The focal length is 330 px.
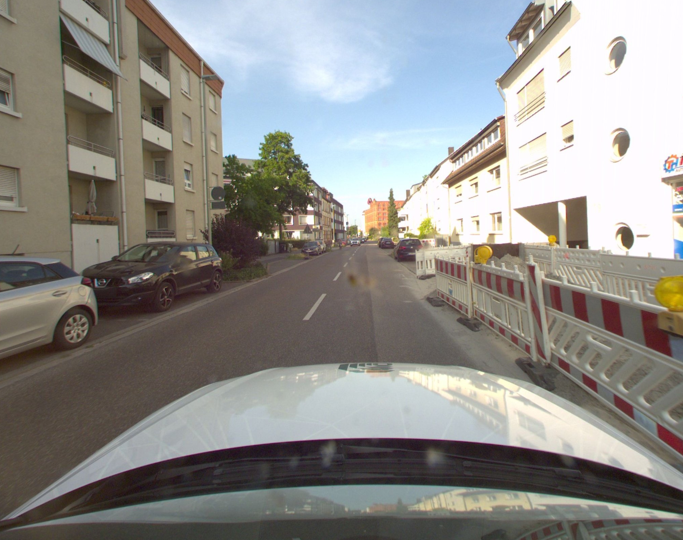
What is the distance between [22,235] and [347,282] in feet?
32.4

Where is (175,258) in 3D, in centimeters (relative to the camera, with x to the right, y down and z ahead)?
(-456, -34, 945)

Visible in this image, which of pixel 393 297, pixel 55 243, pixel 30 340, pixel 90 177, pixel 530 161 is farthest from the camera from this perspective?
pixel 530 161

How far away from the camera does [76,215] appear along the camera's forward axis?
1203 centimetres

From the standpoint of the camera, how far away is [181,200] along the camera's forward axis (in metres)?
18.6

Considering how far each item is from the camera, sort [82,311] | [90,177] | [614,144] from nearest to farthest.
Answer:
[82,311], [614,144], [90,177]

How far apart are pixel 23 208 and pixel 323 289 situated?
364 inches

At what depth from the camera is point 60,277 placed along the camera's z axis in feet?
17.4

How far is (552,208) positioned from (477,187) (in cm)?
603

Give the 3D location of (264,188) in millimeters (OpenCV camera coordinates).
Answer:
(-8110, -8656, 35159)

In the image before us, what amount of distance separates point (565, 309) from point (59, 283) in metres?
6.72

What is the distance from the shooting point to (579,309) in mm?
2843

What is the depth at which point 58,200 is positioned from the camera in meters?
11.4

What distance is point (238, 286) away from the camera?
12.1 meters

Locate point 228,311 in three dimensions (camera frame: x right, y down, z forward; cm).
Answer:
(-255, 90, 786)

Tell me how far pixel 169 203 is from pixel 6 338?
49.2ft

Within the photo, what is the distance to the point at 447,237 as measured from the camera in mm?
36825

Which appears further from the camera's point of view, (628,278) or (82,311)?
(82,311)

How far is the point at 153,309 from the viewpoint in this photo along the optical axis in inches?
310

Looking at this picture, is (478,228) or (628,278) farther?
(478,228)

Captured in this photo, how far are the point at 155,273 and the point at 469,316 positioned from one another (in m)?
6.75

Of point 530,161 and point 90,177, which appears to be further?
point 530,161

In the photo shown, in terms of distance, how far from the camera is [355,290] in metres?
9.86
